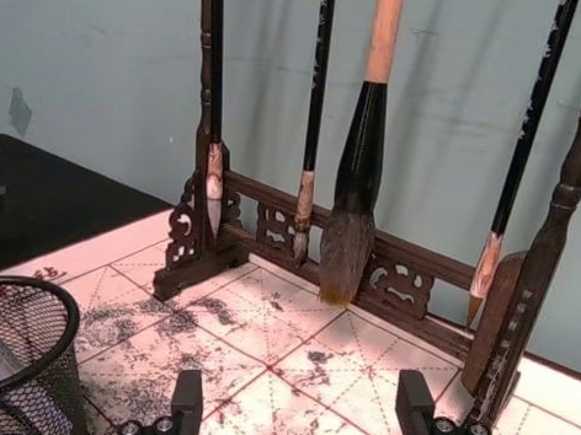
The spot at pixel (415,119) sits 39 centimetres from the camera.
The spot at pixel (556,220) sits 24 centimetres from the camera.
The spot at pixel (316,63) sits 29 centimetres from the camera.
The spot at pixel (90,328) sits 37 centimetres from the camera.
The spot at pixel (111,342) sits 35 centimetres from the camera.
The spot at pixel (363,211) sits 28 centimetres from the camera.
